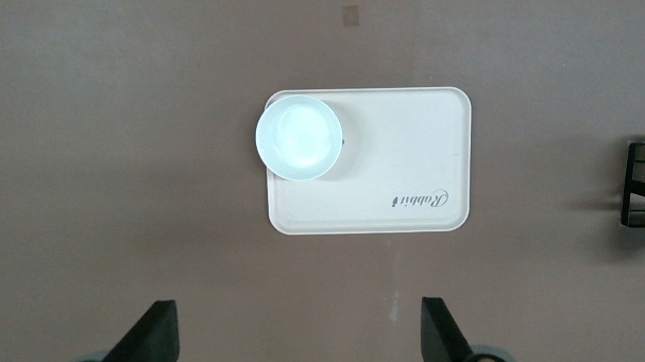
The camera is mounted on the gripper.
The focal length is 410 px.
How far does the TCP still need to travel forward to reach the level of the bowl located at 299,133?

approximately 44.4 cm

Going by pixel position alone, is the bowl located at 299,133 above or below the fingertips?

above

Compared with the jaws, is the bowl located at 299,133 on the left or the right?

left

